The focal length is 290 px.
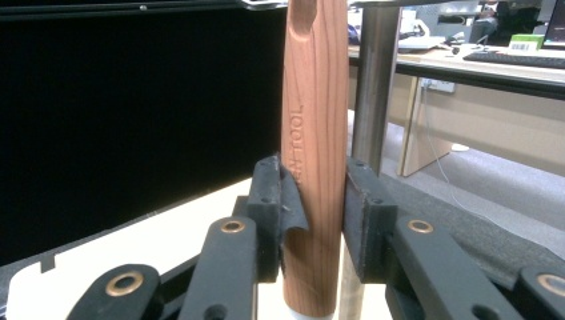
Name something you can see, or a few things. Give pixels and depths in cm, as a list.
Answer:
- handle [315,174]: 9.1 cm

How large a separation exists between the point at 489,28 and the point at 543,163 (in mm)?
1812

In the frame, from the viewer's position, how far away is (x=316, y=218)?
0.09 metres

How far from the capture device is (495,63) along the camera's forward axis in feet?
4.06

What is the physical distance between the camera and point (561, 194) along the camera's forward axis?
1671 mm

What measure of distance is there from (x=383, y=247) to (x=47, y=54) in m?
0.68

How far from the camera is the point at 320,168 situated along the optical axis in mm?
90

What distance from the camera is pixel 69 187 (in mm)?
615

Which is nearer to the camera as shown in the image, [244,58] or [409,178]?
[244,58]

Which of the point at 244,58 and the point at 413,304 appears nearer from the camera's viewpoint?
the point at 413,304

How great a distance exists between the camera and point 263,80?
0.84m

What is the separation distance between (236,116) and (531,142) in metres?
1.29

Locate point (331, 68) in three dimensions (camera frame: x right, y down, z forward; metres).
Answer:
(0.015, -0.027, 0.087)

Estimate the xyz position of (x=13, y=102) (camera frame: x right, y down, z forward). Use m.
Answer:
(-0.482, -0.104, 0.518)

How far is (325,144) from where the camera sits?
0.09m

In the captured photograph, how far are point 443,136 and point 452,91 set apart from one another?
258mm

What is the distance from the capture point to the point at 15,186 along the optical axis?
554mm

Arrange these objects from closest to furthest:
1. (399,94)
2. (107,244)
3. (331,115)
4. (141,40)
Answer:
(331,115), (107,244), (141,40), (399,94)
